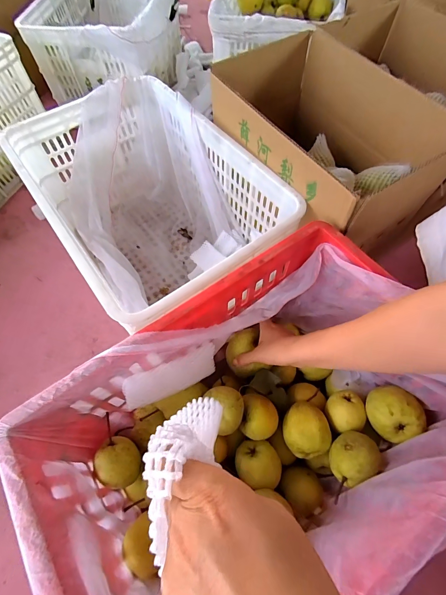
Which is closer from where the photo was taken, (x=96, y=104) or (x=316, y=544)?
(x=316, y=544)

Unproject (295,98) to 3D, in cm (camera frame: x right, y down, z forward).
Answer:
(18.1, -49.6, 74.6)

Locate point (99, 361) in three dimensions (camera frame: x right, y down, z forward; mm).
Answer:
(-144, 75, 342)

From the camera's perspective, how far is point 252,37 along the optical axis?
0.81 m

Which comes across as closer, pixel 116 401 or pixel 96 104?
pixel 116 401

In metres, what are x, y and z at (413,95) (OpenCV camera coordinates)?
(0.318, -0.336, 0.499)

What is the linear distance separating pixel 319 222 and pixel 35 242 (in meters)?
0.71

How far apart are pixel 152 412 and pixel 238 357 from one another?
168 millimetres

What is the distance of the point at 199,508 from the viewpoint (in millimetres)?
143

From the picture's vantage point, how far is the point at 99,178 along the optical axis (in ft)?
2.30

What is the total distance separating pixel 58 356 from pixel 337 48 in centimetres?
83.5

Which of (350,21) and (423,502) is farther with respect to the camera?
(350,21)

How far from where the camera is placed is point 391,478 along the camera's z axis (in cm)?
35.0

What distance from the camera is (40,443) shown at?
0.35m

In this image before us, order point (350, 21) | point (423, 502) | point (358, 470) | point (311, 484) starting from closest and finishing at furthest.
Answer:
point (423, 502)
point (358, 470)
point (311, 484)
point (350, 21)

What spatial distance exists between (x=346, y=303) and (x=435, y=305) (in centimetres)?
17.4

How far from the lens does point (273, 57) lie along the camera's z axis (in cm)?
62.2

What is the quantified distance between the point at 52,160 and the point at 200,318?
54.4 cm

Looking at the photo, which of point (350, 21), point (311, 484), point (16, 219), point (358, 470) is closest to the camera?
point (358, 470)

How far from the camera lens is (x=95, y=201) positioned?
2.334ft

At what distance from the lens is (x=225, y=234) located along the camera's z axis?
0.70 meters

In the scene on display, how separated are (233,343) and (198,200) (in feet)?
1.38

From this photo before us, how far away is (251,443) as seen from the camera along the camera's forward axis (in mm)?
477
